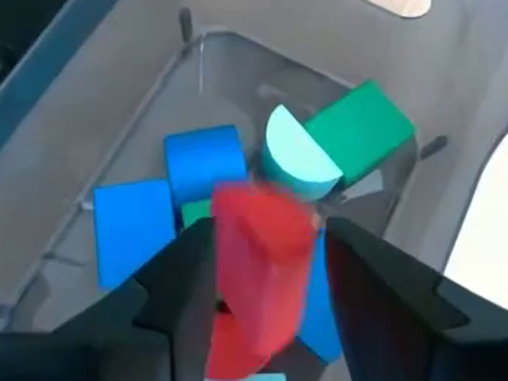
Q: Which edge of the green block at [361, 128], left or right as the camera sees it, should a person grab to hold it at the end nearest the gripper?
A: left
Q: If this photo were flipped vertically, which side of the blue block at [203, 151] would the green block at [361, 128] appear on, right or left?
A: right
